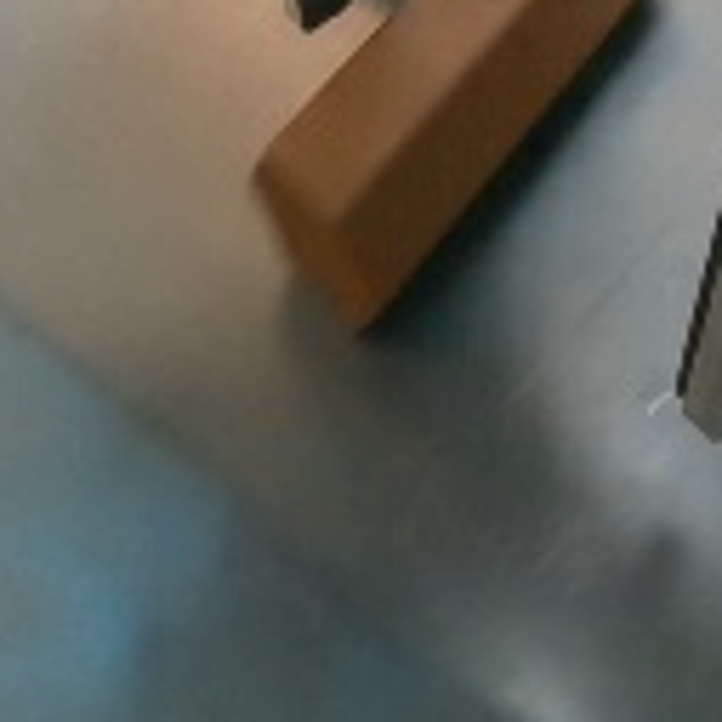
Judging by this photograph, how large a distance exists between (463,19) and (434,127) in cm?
1.8

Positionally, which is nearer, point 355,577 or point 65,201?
point 355,577

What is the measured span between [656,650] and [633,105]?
89 mm

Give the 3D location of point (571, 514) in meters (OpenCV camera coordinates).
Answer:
(0.038, 0.021, 0.156)

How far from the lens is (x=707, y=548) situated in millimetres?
151

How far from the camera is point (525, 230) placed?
0.178m

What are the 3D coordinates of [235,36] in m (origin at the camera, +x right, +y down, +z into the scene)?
(-0.028, -0.055, 0.203)

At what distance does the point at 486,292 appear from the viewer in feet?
0.569

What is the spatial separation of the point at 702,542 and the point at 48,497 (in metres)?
0.107

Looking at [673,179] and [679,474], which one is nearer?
[679,474]

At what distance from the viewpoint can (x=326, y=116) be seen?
15.4cm

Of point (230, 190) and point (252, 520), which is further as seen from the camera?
point (230, 190)

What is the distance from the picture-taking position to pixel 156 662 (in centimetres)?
12.1

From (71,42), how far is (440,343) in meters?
0.102

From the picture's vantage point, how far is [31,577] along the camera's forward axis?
12.5 cm

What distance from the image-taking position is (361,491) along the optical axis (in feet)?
0.529

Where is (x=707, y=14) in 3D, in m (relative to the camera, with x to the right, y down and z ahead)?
(0.080, -0.060, 0.194)

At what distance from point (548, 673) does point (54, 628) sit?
0.076 m

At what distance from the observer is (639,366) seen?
165 millimetres

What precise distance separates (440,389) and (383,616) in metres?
0.034

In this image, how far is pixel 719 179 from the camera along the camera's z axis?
17.8 cm
